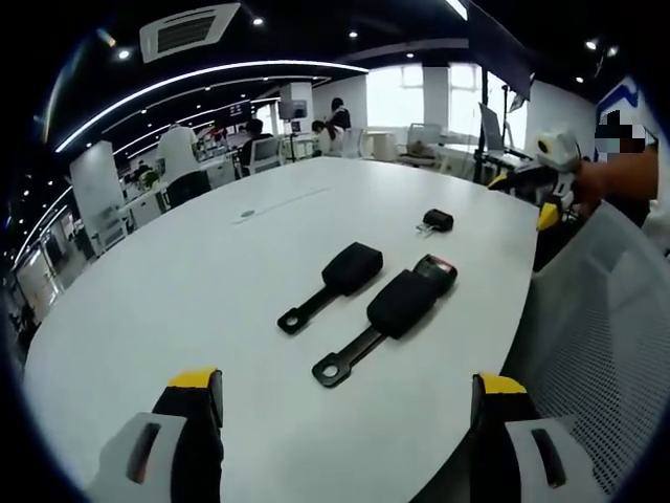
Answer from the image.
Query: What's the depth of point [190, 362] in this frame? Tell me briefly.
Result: Close to 18.9 centimetres.
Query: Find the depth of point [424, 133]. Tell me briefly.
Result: 285.7 centimetres from the camera.
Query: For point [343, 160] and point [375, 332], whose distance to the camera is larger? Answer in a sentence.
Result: That's point [343, 160].
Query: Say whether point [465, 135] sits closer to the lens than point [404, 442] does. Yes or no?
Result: no
